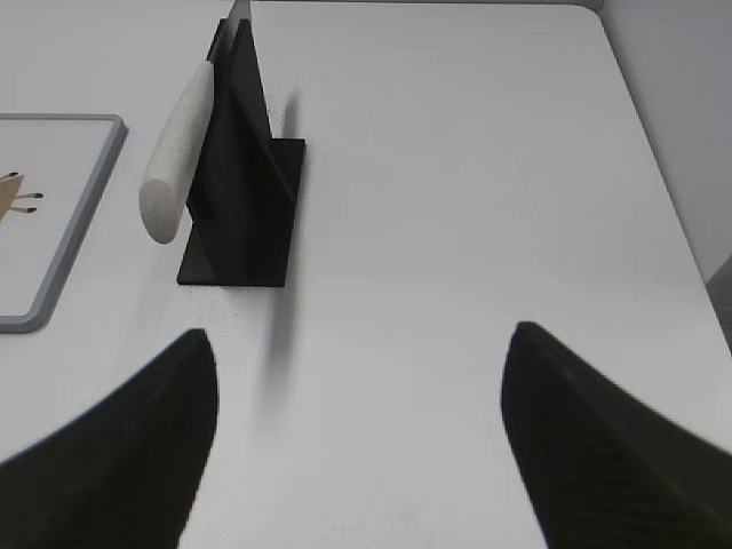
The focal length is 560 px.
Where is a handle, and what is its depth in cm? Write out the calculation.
Pixel: (175, 154)
Edges: (156, 144), (200, 156)
Span in the image = √((200 - 156)² + (156 - 144)²) = 46 px
Actual span ≈ 2.5 cm
Depth = focal length × actual span / span in the image = 560 × 2.5 / 46 = 30.4 cm
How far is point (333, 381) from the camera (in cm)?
36.7
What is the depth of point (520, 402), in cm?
11.1
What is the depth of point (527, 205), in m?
0.454
